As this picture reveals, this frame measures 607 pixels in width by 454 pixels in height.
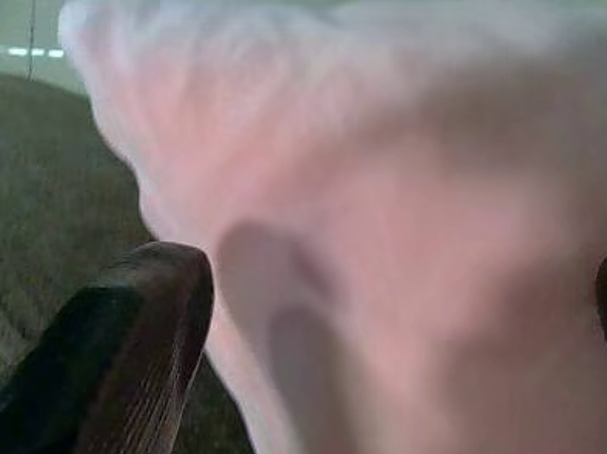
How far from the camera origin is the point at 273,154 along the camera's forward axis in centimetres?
12.6

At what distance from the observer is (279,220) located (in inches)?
4.93

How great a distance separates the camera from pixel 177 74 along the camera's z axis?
13.8cm

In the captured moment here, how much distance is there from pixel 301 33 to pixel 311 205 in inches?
1.52

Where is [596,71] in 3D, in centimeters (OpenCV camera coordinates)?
(5.0, -2.7, 10.4)

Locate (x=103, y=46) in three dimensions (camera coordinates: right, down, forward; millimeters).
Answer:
(-46, -41, 149)

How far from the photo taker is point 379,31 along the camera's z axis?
0.124 m

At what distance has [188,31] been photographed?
137mm

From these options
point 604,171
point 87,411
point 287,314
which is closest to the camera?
point 87,411

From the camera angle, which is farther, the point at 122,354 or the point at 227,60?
the point at 227,60

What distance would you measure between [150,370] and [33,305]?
140 millimetres

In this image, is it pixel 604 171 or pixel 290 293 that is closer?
pixel 604 171

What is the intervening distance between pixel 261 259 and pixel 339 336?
0.072 feet

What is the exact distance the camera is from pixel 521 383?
0.104m

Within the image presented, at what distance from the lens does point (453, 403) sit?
0.109 metres

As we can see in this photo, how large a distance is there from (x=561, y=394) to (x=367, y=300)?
1.47 inches

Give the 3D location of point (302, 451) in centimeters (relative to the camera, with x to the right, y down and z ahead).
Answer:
(0.0, 4.3, 12.2)

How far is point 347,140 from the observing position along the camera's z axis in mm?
120

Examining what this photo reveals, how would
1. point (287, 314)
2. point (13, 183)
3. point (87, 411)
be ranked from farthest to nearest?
point (13, 183) → point (287, 314) → point (87, 411)

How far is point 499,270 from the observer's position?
0.108 metres

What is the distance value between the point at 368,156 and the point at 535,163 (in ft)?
0.100

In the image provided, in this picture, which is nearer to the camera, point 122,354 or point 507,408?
point 122,354
